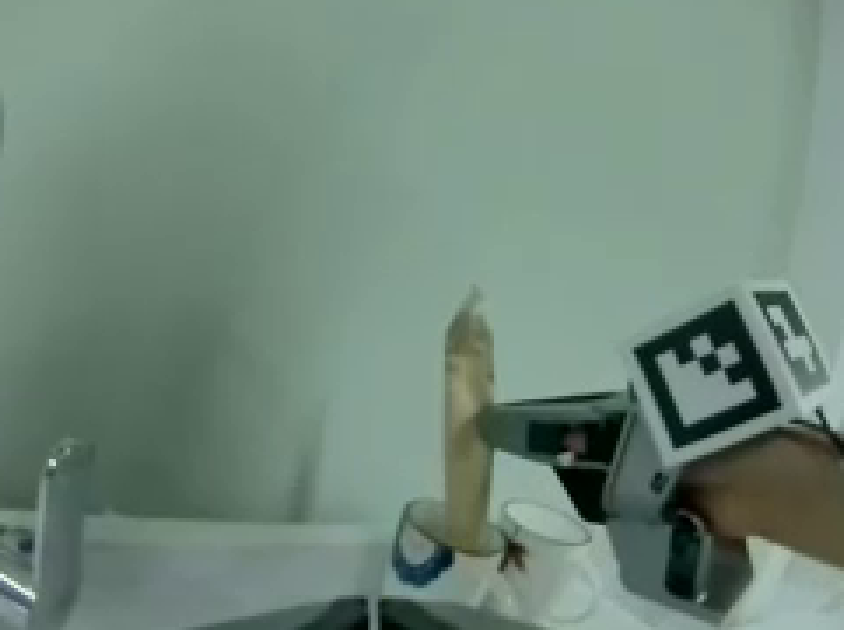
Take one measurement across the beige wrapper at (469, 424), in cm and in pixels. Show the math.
True size: about 16.6 cm
Edges: (469, 299), (469, 544)
Size in pixels = 544 - 299 = 245 px
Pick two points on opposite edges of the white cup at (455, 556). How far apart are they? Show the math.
True size: about 7.3 cm
Edges: (393, 544), (499, 565)
Size in pixels = sqrt((499 - 393)^2 + (565 - 544)^2) = 108 px
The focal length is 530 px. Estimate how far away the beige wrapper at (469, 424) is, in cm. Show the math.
Distance = focal length * true size / size in pixels = 530 * 16.6 / 245 = 35.9 cm
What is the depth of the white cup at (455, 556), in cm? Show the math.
Distance = focal length * true size / size in pixels = 530 * 7.3 / 108 = 35.8 cm
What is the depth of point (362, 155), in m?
0.487
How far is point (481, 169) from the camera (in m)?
0.556
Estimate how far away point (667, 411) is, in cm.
21.9
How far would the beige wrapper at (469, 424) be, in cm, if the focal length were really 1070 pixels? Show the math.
Distance = focal length * true size / size in pixels = 1070 * 16.6 / 245 = 72.5 cm
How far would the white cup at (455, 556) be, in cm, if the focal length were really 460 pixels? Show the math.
Distance = focal length * true size / size in pixels = 460 * 7.3 / 108 = 31.1 cm
